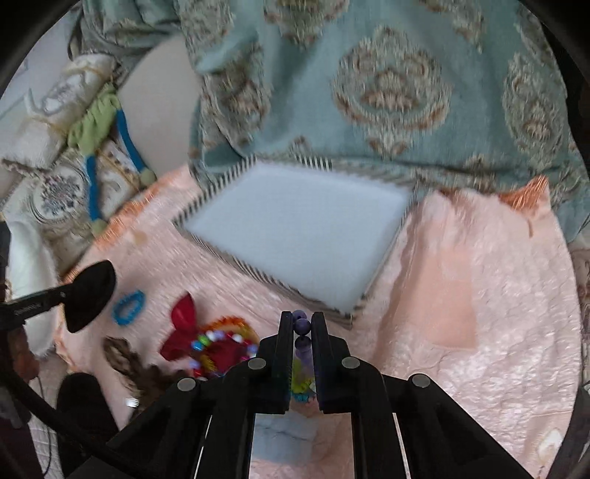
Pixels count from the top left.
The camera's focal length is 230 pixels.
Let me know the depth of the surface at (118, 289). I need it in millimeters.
Estimated at 296 mm.
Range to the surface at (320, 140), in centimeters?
Somewhere near 37.0 cm.
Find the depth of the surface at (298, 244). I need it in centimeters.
It's roughly 28.8 cm from the lens.
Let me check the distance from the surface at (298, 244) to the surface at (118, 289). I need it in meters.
Just about 0.310 m.
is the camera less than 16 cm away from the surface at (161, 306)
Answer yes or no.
no
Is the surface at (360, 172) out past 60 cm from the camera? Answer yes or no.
no
